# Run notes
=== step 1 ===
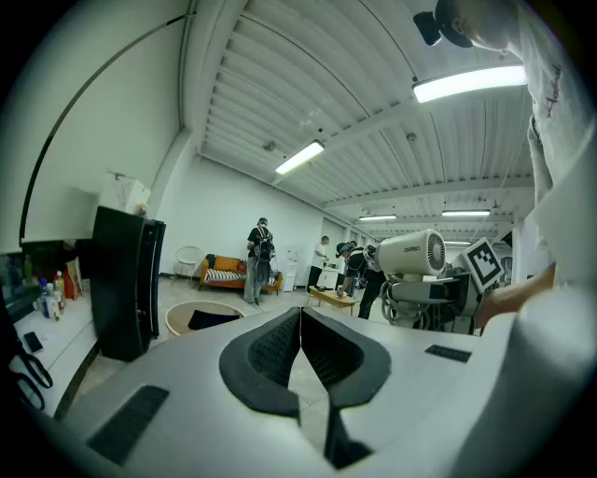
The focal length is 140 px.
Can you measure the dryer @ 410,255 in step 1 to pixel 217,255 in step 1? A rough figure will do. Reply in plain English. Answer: A string stretched from the dryer @ 410,255 in step 1 to pixel 217,255 in step 1 would measure 3.5 meters.
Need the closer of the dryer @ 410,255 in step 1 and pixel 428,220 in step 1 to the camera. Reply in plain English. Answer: When the dryer @ 410,255 in step 1 and pixel 428,220 in step 1 are compared by distance to the camera, the closer is the dryer @ 410,255 in step 1.
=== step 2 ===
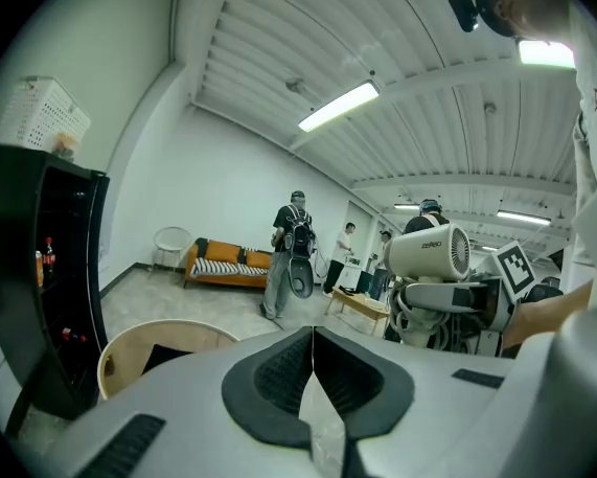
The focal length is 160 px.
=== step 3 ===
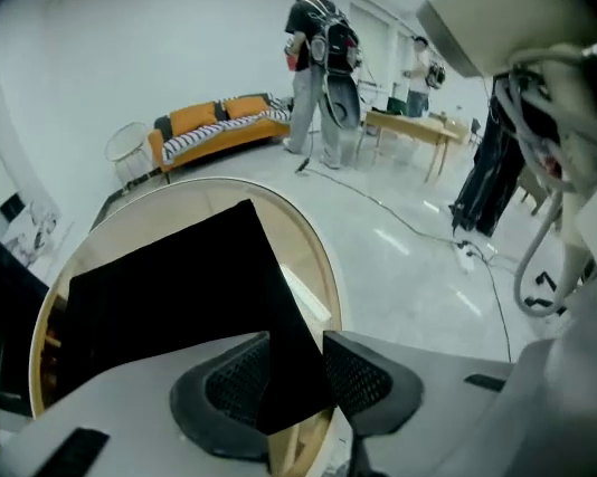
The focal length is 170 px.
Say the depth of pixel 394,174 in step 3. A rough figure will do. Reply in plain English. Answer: The camera is separated from pixel 394,174 in step 3 by 1.4 meters.
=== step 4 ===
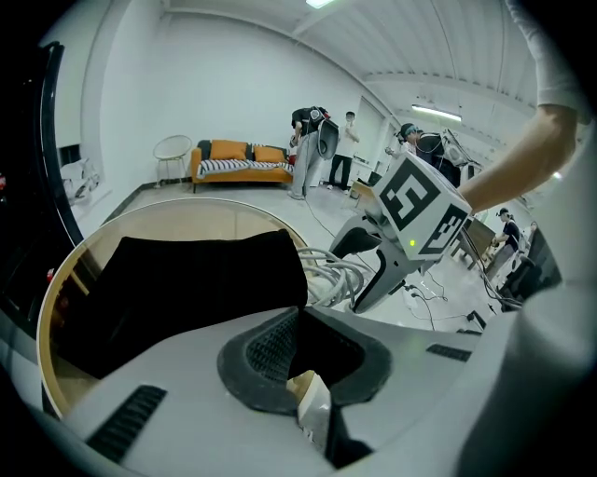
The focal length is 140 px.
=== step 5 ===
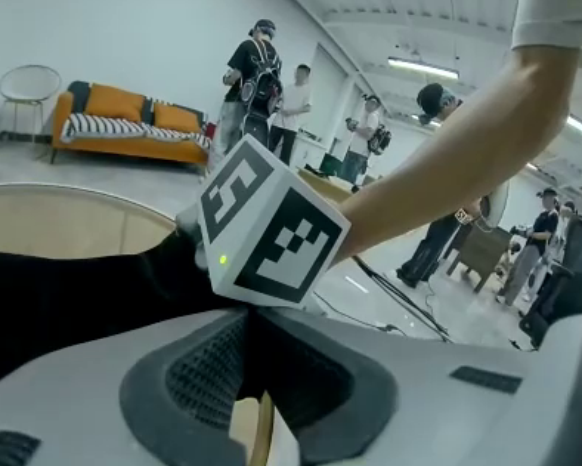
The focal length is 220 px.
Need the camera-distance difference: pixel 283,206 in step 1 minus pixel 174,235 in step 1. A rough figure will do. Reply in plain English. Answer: Relative to the camera, pixel 283,206 in step 1 is deeper than pixel 174,235 in step 1 by 1.6 meters.
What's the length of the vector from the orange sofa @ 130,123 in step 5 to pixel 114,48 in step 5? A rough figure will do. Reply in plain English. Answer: Straight-line distance, the orange sofa @ 130,123 in step 5 to pixel 114,48 in step 5: 0.9 meters.
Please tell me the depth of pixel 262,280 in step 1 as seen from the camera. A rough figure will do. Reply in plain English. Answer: Relative to the camera, pixel 262,280 in step 1 sits at a depth of 2.4 meters.
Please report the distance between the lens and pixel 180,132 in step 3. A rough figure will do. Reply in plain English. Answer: The image puts pixel 180,132 in step 3 at a depth of 1.4 meters.
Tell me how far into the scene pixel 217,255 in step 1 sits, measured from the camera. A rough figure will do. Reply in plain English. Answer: Along the camera's viewing axis, pixel 217,255 in step 1 is 2.9 meters out.
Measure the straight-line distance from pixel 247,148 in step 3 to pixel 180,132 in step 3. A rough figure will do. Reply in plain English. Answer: The estimated distance from pixel 180,132 in step 3 to pixel 247,148 in step 3 is 0.8 meters.
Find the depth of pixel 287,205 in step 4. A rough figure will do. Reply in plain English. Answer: The camera is separated from pixel 287,205 in step 4 by 1.7 meters.
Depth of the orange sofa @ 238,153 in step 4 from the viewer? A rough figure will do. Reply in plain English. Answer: The distance from the camera to the orange sofa @ 238,153 in step 4 is 1.8 meters.
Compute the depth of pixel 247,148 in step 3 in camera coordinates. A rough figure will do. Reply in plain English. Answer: Along the camera's viewing axis, pixel 247,148 in step 3 is 1.9 meters out.
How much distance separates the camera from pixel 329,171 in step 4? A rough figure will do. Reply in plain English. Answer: Seen from the camera, pixel 329,171 in step 4 lies at a depth of 3.1 meters.
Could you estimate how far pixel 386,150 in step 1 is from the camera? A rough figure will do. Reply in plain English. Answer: From the lens, pixel 386,150 in step 1 is about 1.9 meters away.
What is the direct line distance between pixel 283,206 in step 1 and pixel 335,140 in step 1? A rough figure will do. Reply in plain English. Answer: In the real scene, pixel 283,206 in step 1 and pixel 335,140 in step 1 are separated by 2.4 meters, point to point.
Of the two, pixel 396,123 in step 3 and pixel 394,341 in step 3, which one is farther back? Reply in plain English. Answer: Out of pixel 396,123 in step 3 and pixel 394,341 in step 3, the one further from the camera is pixel 396,123 in step 3.
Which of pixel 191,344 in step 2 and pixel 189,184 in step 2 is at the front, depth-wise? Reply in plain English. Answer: The nearer to the camera, of pixel 191,344 in step 2 and pixel 189,184 in step 2, is pixel 191,344 in step 2.
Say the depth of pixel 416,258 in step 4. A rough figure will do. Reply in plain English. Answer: Looking through the camera, pixel 416,258 in step 4 is about 0.1 meters away.
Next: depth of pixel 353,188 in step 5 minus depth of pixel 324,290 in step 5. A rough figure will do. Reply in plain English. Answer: The difference in camera distance, pixel 353,188 in step 5 minus pixel 324,290 in step 5, is 0.7 meters.
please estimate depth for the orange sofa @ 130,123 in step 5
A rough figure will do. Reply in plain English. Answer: From the lens, the orange sofa @ 130,123 in step 5 is about 1.4 meters away.
